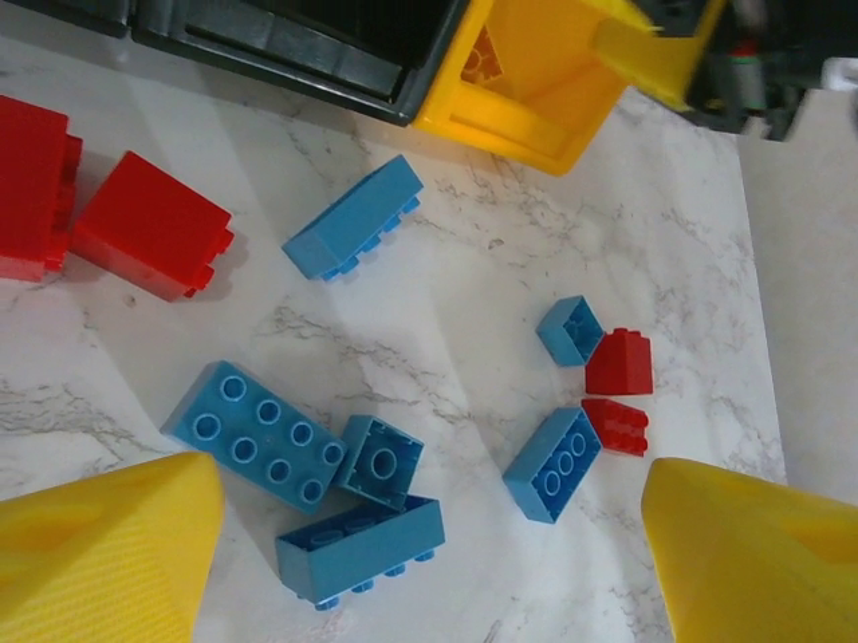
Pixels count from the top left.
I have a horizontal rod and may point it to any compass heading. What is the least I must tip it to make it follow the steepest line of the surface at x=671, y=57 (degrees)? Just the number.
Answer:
75
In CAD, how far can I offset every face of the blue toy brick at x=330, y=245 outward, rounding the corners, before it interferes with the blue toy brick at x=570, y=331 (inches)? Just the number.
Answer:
4.9
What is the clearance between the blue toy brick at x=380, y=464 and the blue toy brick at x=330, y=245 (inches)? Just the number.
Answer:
2.4
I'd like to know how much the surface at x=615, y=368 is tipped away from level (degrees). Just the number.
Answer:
88
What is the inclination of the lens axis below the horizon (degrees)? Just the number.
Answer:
51
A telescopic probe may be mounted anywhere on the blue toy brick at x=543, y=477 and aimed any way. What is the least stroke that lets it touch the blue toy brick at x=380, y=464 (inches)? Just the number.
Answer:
2.9
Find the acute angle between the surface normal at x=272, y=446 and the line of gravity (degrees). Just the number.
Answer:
4
